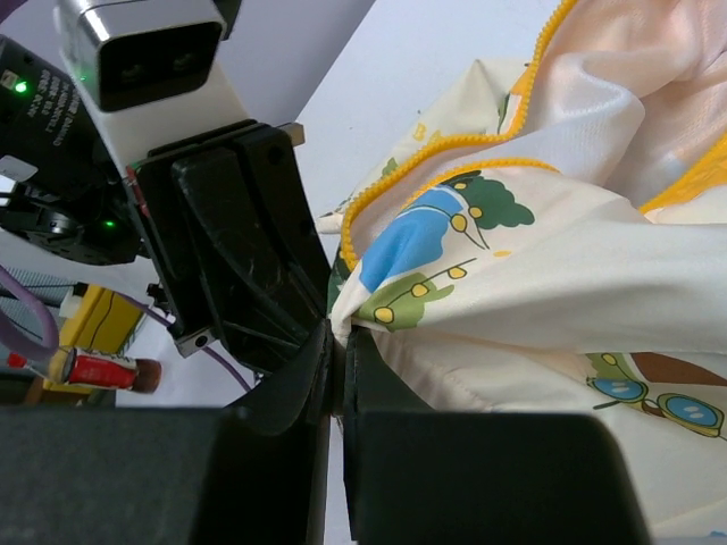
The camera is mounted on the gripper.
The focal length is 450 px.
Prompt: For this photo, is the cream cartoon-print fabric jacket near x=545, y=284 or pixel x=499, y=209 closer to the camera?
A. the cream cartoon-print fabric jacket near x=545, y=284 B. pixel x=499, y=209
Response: A. the cream cartoon-print fabric jacket near x=545, y=284

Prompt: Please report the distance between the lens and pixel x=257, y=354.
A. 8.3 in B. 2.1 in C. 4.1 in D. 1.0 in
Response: A. 8.3 in

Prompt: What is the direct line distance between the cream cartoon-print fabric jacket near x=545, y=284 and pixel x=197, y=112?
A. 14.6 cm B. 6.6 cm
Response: A. 14.6 cm

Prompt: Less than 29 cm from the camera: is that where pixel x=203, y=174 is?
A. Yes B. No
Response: A. Yes

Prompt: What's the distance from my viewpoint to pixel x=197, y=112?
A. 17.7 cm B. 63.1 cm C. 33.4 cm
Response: A. 17.7 cm

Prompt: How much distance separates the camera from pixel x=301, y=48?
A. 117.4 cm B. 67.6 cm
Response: B. 67.6 cm

